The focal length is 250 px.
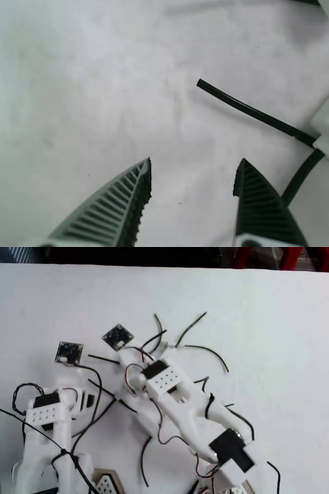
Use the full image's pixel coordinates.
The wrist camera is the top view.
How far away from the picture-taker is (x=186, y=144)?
13.5cm

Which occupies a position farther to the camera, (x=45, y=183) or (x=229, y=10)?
(x=45, y=183)

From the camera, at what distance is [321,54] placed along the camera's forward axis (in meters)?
0.12

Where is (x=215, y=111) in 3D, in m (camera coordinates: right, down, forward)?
(0.027, -0.007, 0.131)

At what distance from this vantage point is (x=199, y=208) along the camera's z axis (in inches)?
5.47

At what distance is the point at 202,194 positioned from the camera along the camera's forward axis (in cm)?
13.8

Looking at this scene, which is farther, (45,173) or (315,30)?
(45,173)

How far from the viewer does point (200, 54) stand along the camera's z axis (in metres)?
0.13

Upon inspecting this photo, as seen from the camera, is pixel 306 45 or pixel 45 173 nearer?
pixel 306 45

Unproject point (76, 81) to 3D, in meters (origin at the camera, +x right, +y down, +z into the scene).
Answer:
(-0.049, -0.023, 0.137)

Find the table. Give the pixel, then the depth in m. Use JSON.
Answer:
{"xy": [73, 72], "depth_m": 0.136}

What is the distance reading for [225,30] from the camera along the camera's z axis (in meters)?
0.13

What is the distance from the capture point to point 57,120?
14.1cm

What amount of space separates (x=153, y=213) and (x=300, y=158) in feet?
0.28

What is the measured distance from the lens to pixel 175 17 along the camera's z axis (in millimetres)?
127

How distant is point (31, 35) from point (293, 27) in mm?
139

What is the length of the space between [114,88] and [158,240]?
0.09 meters

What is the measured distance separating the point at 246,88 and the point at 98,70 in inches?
3.13
